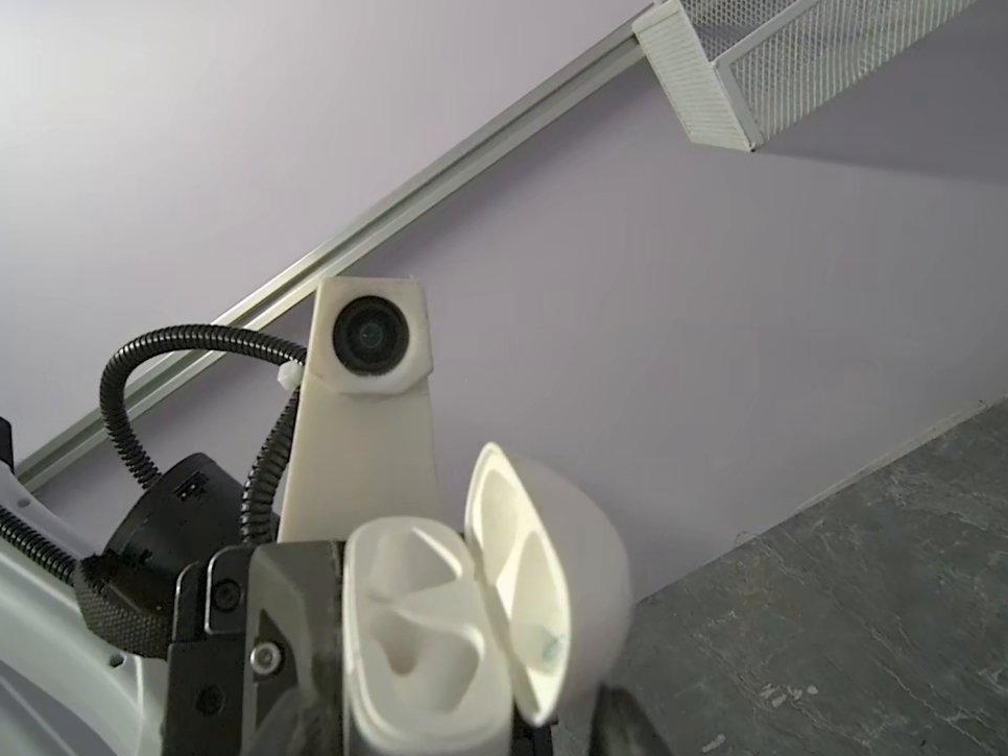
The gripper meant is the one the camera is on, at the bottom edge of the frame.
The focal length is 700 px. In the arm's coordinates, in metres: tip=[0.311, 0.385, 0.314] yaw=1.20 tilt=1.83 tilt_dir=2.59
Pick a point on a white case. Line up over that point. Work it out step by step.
White case: pixel (416, 732)
Spot straight below the gripper: (453, 731)
Gap right in the image ≈ 0.000 m
Gap up in the image ≈ -0.009 m
Image right, in the arm's axes = (cos(yaw), sin(yaw)) = (cos(1.20), sin(1.20)) = (0.362, 0.932)
Image up, in the arm's axes = (-sin(yaw), cos(yaw)) = (-0.932, 0.362)
Move = gap right * image right + gap up * image up = 0.000 * (0.362, 0.932) + (-0.009) * (-0.932, 0.362) = (0.008, -0.003) m
Goal = tip + move = (0.311, 0.385) + (0.008, -0.003) = (0.319, 0.382) m
Length of the move = sqrt(0.008^2 + (-0.003)^2) = 0.009 m
Lined up before the move (within 0.02 m)? 0.009 < 0.02, so yes
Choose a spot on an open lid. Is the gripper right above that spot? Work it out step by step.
Open lid: pixel (536, 579)
Spot straight below the gripper: (453, 731)
Gap right in the image ≈ 0.020 m
Gap up in the image ≈ 0.004 m
Image right, in the arm's axes = (cos(yaw), sin(yaw)) = (cos(1.20), sin(1.20)) = (0.362, 0.932)
Image up, in the arm's axes = (-sin(yaw), cos(yaw)) = (-0.932, 0.362)
Move = gap right * image right + gap up * image up = 0.020 * (0.362, 0.932) + 0.004 * (-0.932, 0.362) = (0.004, 0.020) m
Goal = tip + move = (0.311, 0.385) + (0.004, 0.020) = (0.315, 0.405) m
Length of the move = sqrt(0.004^2 + 0.020^2) = 0.02040 m
Lined up (within 0.02 m)? 0.02040 >= 0.02, so no
